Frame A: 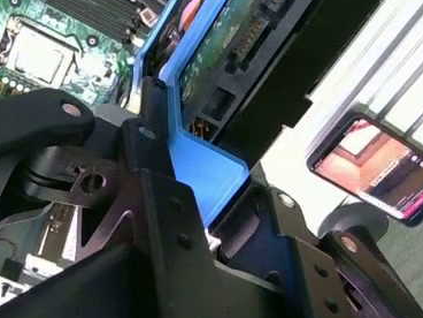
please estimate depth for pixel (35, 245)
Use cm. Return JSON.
{"estimate_cm": 39.6}
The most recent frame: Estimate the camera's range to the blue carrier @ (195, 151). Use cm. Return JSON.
{"estimate_cm": 12.7}
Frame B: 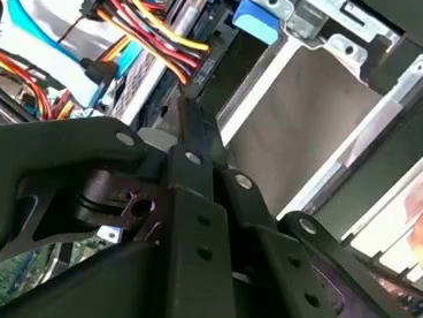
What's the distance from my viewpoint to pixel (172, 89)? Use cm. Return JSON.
{"estimate_cm": 18.6}
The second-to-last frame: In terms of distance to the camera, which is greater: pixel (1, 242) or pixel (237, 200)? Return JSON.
{"estimate": "pixel (1, 242)"}
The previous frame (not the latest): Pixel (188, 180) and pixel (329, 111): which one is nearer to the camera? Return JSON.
{"estimate": "pixel (188, 180)"}
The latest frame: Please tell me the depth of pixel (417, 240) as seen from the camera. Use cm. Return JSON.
{"estimate_cm": 44.3}
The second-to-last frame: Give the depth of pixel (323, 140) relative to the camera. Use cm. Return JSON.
{"estimate_cm": 49.3}
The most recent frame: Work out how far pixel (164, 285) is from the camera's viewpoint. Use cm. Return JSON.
{"estimate_cm": 7.4}
